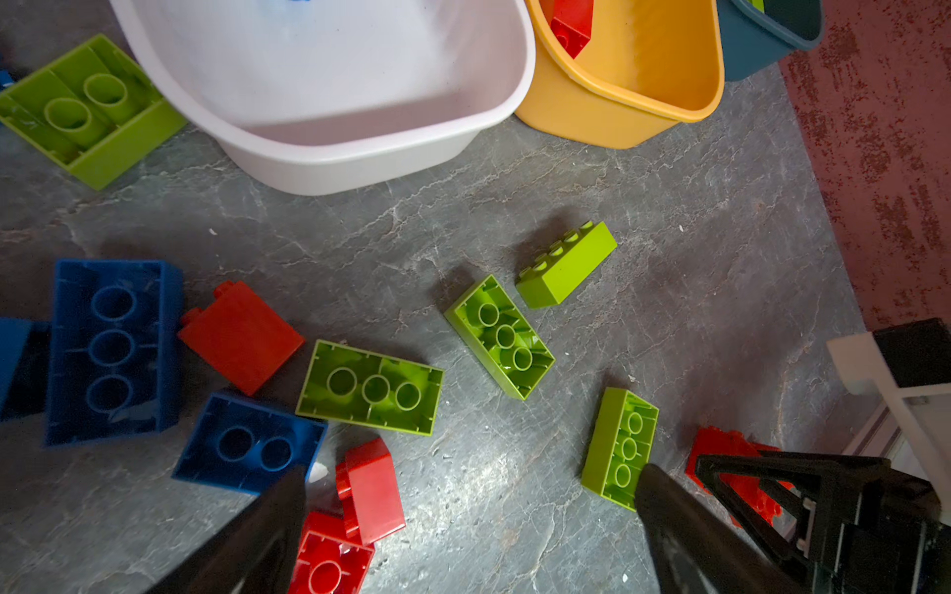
To bring the green brick at x=576, y=254 to the white tub at x=342, y=93, is the motion to the right or to the left in the image?
A: right
B: left
B
Tell me if the solid blue brick at x=114, y=390 is on the right or left side of the gripper as shown in the photo.
A: right
B: left
B
On screen, must the white tub at x=342, y=93 move down or up to reach the green brick at x=576, y=254?
A: down
B: up
A
